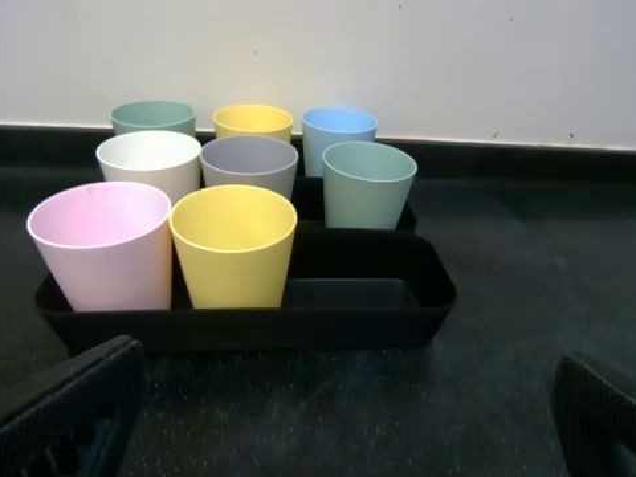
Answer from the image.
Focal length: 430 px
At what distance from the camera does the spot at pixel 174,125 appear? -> 37.0 cm
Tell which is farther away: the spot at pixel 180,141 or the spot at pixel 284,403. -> The spot at pixel 180,141
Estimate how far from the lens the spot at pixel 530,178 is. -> 52.6 cm
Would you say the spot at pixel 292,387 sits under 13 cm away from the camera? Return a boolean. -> False
